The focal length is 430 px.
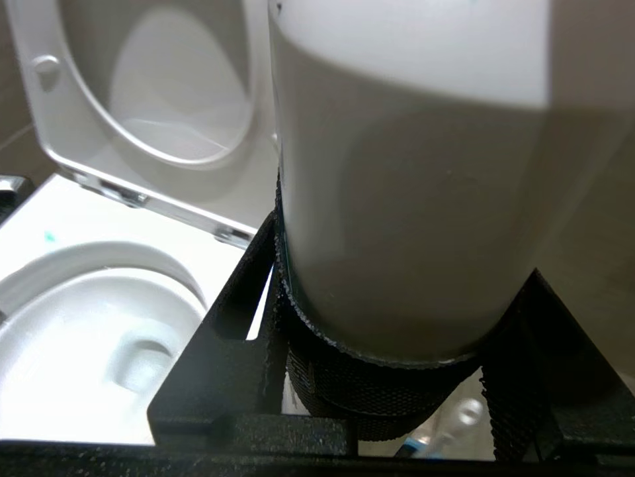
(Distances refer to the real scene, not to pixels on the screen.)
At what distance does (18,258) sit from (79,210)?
0.095 m

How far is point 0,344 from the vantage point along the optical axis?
1.841ft

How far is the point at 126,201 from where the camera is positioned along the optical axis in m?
0.611

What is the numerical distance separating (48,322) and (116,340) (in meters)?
0.095

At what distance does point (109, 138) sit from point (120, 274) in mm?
196

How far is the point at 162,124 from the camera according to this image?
0.524 metres

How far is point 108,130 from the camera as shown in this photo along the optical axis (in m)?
0.535

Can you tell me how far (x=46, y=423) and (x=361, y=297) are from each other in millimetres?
666

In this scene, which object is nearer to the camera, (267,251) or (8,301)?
(267,251)

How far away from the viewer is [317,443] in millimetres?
62

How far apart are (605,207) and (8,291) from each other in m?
0.879

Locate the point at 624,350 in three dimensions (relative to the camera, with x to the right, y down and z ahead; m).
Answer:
(0.673, 0.244, 0.886)

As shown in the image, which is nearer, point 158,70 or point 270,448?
point 270,448

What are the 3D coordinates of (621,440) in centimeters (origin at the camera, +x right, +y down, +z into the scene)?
(4.7, 3.1, 6.3)

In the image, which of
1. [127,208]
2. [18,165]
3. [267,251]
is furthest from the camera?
[18,165]

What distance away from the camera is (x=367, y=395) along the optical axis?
94 mm

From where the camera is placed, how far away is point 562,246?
760mm

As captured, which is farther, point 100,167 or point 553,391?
point 100,167

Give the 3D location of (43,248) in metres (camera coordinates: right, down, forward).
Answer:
(-0.352, 0.012, 0.568)

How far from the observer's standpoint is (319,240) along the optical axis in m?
0.070

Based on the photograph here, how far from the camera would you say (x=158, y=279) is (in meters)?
0.627

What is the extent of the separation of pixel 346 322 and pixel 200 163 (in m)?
0.461

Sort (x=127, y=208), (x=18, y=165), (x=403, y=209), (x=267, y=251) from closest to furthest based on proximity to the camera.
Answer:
(x=403, y=209) < (x=267, y=251) < (x=127, y=208) < (x=18, y=165)
